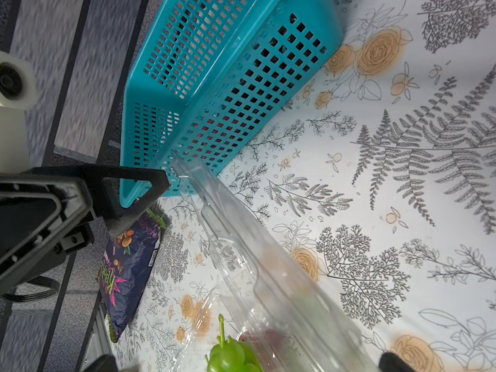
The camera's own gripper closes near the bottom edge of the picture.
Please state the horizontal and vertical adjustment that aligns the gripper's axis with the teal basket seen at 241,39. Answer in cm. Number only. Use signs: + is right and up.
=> -0.3, 11.1
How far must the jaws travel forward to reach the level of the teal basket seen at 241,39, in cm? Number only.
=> 18.6
